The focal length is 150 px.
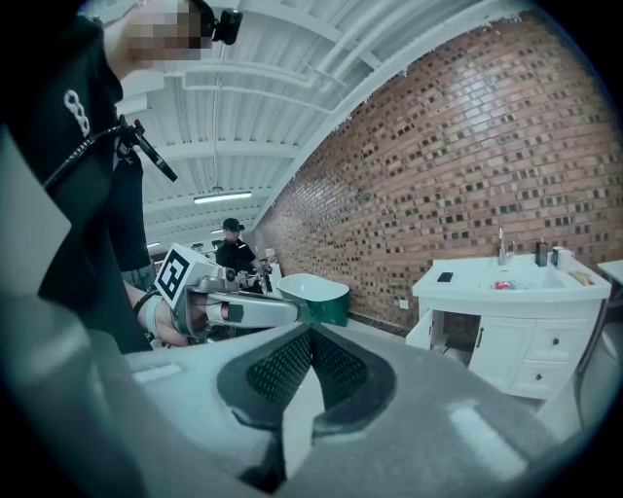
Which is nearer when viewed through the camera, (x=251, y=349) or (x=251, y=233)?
(x=251, y=349)

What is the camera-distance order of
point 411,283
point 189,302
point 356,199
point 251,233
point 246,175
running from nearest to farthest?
point 189,302, point 411,283, point 356,199, point 246,175, point 251,233

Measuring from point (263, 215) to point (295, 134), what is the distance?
2.936 metres

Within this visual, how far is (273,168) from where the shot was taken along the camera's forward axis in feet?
9.213

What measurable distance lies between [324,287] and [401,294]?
1034 mm

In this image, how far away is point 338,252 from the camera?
1951 mm

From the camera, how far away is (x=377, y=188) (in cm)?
126.8

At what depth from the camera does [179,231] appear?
14.646ft

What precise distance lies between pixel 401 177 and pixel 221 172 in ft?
9.896

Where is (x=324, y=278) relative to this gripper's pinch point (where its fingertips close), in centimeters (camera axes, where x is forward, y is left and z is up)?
(224.2, -18.6, -34.4)

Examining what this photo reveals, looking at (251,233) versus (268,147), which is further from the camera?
(251,233)

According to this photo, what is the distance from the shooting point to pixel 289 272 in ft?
11.801

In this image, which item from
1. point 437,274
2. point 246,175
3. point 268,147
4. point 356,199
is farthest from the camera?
point 246,175

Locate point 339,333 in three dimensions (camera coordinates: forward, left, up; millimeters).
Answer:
(92, -17, -53)

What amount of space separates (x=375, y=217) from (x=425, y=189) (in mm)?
533

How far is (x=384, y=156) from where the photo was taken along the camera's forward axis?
1114 mm

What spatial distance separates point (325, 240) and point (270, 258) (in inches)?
86.21

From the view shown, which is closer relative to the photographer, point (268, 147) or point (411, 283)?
point (411, 283)

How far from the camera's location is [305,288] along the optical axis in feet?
7.347

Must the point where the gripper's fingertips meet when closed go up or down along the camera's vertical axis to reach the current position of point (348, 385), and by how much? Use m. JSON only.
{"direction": "down", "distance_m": 0.021}

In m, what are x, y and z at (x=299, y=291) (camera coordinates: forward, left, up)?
(2.170, 0.212, -0.559)

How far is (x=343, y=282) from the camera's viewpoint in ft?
6.521

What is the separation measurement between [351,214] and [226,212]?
176.16 inches

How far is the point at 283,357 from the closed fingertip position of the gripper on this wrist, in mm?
33

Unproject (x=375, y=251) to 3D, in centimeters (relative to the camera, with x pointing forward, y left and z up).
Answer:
(145.8, -63.6, 2.7)

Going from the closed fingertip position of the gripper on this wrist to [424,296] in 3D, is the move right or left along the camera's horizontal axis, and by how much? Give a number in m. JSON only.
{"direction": "right", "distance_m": 0.594}

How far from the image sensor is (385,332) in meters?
1.464
